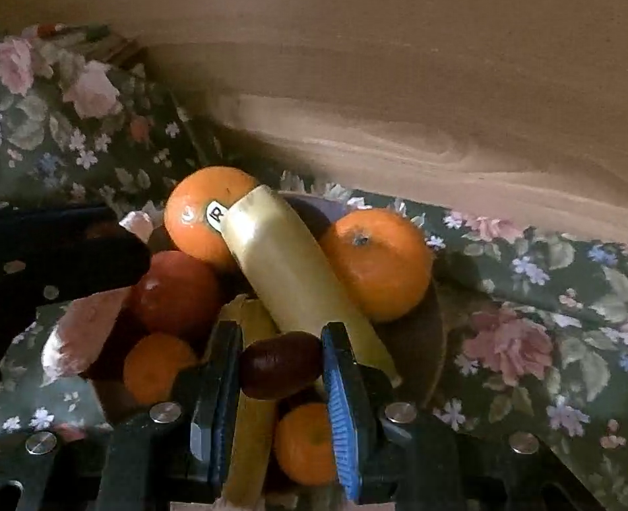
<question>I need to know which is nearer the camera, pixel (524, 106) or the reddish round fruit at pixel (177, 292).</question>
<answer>the reddish round fruit at pixel (177, 292)</answer>
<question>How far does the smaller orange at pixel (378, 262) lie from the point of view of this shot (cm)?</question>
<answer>19.3 centimeters</answer>
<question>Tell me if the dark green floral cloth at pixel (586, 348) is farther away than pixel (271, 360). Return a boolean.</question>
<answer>true</answer>
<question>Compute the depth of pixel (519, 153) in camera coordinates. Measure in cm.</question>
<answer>26.0 centimeters</answer>
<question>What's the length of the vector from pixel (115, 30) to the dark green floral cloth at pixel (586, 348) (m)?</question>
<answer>0.443 meters</answer>
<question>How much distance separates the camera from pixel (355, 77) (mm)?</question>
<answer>267 millimeters</answer>
